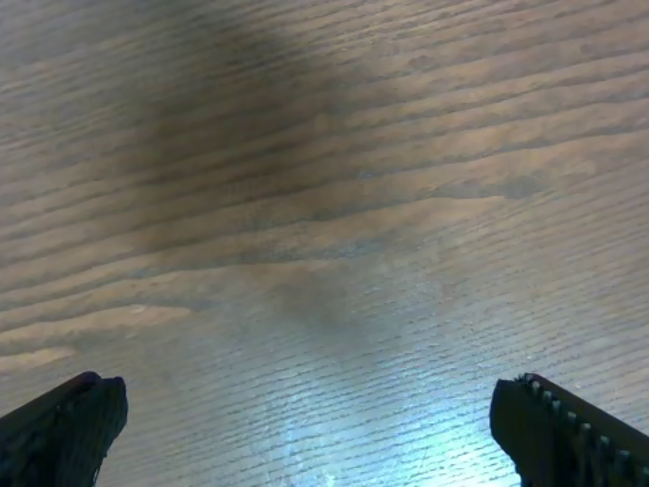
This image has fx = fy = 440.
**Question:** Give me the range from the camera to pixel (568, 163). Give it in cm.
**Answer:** 21.4cm

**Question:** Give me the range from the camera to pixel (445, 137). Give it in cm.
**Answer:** 21.4cm

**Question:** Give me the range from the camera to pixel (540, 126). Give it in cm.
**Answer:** 21.5cm

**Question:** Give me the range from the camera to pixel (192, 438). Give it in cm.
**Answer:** 20.8cm

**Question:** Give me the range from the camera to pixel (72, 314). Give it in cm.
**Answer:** 21.0cm

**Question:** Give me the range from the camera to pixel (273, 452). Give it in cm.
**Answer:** 20.8cm

